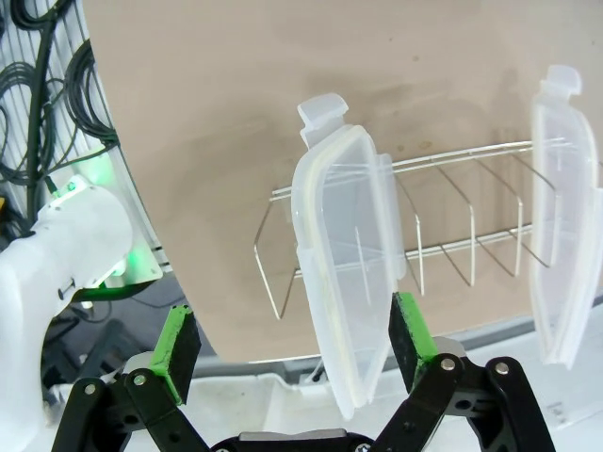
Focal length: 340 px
- camera range to the surface at <412, 54>: 256 millimeters
- the surface at <413, 51> depth (from camera): 255 millimeters
- front-most of the surface at <424, 367>, the surface at <477, 237>: the surface at <424, 367>
- the surface at <214, 34> observed depth: 268 millimeters
- the surface at <214, 34> ↔ the surface at <248, 206> distance: 170 millimeters
- estimated depth of the surface at <480, 52>: 245 millimeters
